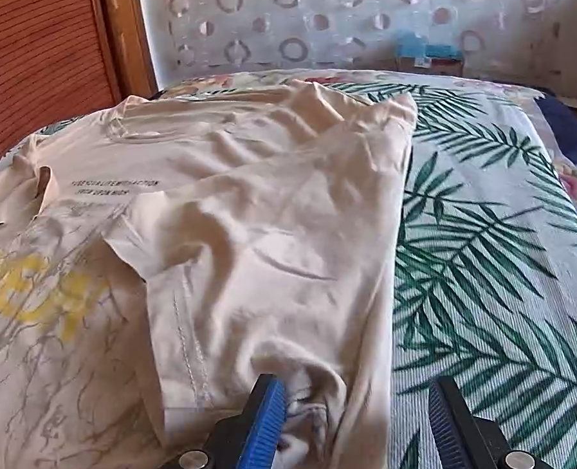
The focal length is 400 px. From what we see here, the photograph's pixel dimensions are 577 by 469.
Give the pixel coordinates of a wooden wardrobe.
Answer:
(6,8)

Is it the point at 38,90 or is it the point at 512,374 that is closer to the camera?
the point at 512,374

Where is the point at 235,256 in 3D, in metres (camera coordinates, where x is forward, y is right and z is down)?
(0.166, -0.022, 0.009)

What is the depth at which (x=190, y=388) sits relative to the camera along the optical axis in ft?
0.394

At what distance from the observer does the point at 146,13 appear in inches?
78.98

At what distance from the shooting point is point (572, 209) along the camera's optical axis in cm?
18.9

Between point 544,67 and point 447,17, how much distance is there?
1.830 feet

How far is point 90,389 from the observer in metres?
0.141

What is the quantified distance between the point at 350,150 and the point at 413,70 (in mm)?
1681

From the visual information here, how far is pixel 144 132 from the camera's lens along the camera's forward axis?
1.141 ft

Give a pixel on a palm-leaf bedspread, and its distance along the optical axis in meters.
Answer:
(488, 297), 0.153 meters

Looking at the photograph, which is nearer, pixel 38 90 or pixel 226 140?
pixel 226 140

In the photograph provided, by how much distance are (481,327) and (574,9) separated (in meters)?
2.118

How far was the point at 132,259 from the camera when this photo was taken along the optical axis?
0.195 meters

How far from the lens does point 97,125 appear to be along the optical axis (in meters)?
0.404

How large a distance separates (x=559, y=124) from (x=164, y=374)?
117.8 centimetres

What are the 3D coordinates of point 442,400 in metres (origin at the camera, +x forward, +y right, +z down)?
(0.091, 0.039, 0.043)

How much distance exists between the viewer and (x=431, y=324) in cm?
14.9

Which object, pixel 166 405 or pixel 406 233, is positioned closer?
pixel 166 405
